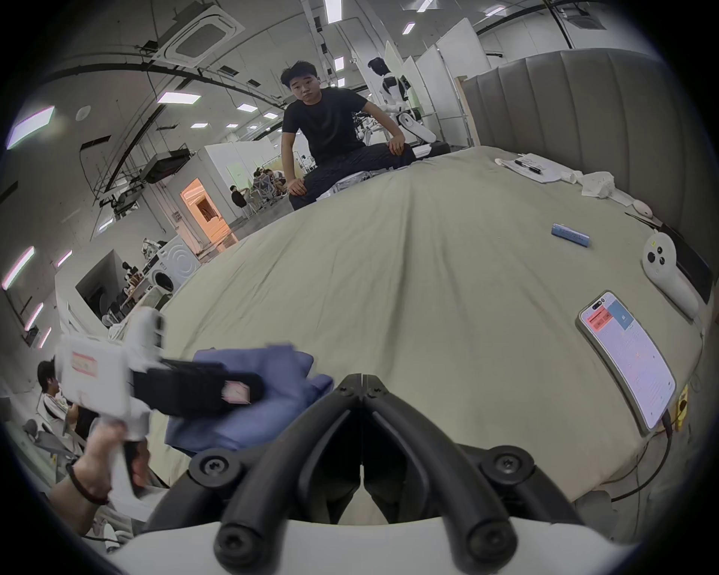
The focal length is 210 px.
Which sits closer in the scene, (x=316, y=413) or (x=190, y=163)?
(x=316, y=413)

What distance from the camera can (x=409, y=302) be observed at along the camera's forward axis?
0.847 ft

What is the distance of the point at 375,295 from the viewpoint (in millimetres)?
294

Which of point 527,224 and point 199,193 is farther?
point 199,193

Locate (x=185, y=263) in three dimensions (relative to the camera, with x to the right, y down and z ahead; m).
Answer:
(-2.433, -0.345, 2.326)

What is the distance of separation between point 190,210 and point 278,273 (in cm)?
810.6

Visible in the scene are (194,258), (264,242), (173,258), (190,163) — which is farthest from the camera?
(190,163)

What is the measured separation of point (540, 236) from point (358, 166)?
1284 mm

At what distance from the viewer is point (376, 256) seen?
14.51 inches

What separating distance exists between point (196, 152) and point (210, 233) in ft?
9.49

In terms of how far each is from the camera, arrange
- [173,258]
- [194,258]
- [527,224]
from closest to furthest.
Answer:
[527,224] → [173,258] → [194,258]

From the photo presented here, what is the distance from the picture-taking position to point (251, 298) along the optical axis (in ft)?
1.45

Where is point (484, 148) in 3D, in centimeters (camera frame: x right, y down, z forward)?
(55.2, -61.2, 70.0)

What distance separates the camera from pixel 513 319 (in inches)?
7.06

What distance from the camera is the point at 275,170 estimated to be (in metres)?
5.76

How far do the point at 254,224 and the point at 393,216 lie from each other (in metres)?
5.32

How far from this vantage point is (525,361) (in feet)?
0.47

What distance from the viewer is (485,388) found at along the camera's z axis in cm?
14.8

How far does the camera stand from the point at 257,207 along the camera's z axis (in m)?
5.95

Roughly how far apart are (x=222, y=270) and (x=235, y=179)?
705.4 cm

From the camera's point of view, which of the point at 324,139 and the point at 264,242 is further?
the point at 324,139

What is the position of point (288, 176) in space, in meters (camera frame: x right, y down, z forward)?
(-0.443, -0.693, 1.169)

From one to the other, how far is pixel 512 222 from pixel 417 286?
211mm
